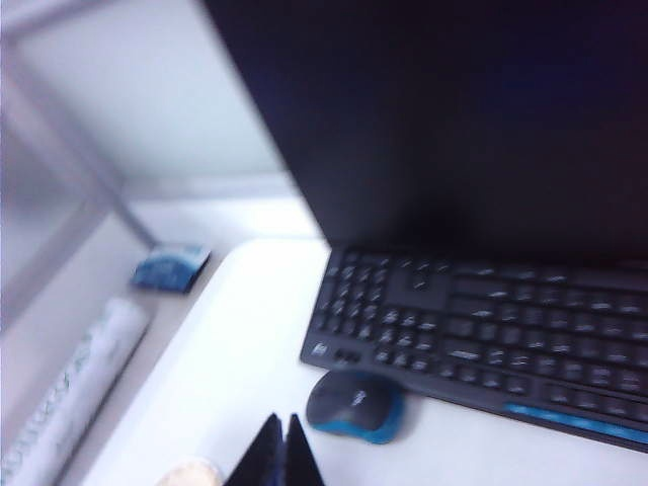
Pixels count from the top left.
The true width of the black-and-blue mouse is 2.2 inches.
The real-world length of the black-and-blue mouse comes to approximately 3.5 inches.
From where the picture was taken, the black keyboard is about 15.8 inches away.
